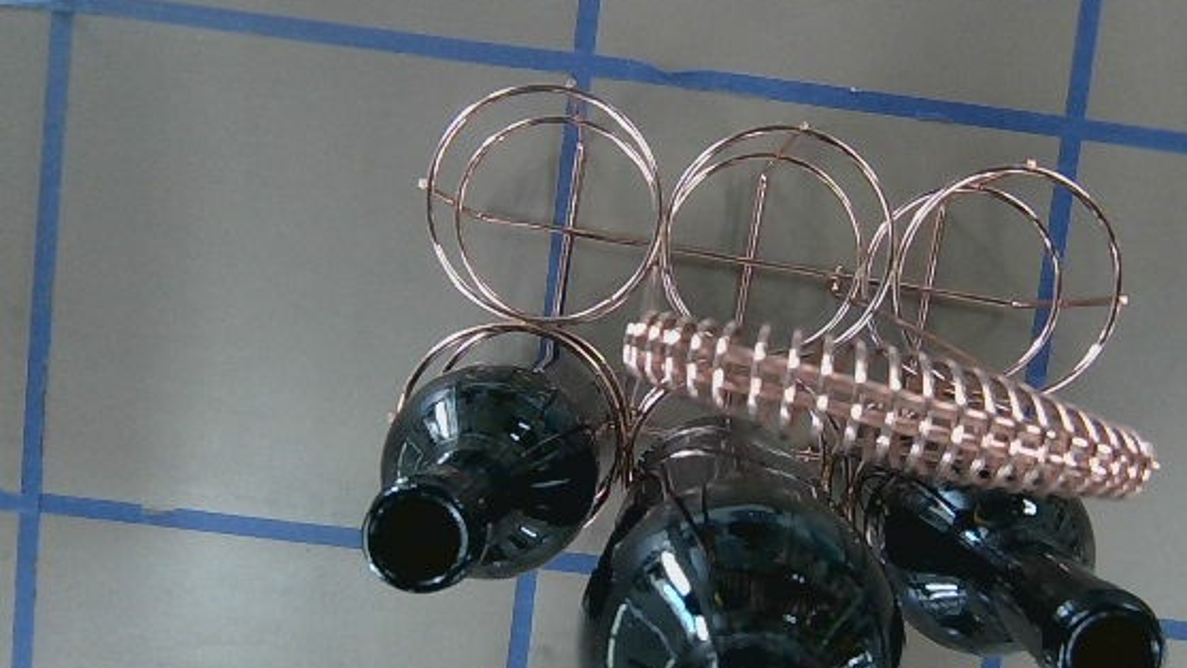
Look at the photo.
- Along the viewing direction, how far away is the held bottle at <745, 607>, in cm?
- 19.2 centimeters
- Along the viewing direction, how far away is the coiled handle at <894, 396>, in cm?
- 15.7 centimeters
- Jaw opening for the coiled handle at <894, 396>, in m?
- 0.018 meters
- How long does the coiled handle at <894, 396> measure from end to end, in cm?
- 9.3 centimeters
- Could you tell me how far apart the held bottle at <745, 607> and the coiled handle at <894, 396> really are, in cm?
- 5.8 centimeters
